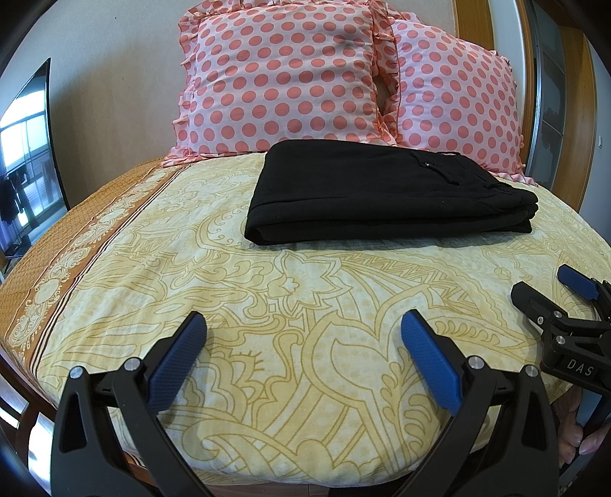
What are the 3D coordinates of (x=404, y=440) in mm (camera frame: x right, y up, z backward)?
(40, -77, -65)

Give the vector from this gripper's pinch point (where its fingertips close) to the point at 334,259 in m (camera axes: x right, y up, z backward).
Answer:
(0.020, 0.028, -0.027)

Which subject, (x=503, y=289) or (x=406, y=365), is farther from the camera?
(x=503, y=289)

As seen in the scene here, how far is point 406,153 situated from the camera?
0.319 meters

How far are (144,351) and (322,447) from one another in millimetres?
99

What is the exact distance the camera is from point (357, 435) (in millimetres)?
70

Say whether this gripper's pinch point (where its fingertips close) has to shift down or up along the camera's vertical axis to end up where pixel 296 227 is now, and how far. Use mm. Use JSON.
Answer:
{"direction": "up", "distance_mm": 51}

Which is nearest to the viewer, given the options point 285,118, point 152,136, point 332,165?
point 332,165

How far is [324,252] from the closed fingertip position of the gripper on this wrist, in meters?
0.050

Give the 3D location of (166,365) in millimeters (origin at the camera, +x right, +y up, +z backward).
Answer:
(-50, -42, -67)

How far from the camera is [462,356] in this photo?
0.221ft

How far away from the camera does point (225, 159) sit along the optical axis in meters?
0.398

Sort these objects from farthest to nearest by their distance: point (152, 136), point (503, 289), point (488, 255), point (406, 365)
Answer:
1. point (152, 136)
2. point (488, 255)
3. point (503, 289)
4. point (406, 365)

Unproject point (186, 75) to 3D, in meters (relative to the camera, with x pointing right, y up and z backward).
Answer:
(-0.307, 0.455, -0.423)

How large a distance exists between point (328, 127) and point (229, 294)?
38.8cm

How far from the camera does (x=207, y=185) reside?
284mm

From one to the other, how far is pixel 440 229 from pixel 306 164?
6.36 inches

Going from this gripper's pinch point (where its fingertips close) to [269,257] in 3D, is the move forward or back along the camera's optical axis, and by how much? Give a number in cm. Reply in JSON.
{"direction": "forward", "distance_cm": 2.9}

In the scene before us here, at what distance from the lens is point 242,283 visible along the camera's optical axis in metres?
0.140

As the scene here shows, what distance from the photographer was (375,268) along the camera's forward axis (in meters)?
0.149

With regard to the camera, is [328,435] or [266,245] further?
[266,245]

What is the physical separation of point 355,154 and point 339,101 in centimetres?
18.3

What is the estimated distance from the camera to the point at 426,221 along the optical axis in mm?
165

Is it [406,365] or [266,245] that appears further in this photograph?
[266,245]

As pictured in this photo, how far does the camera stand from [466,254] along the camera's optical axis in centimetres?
16.0

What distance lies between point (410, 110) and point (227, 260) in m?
0.497

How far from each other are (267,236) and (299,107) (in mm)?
345
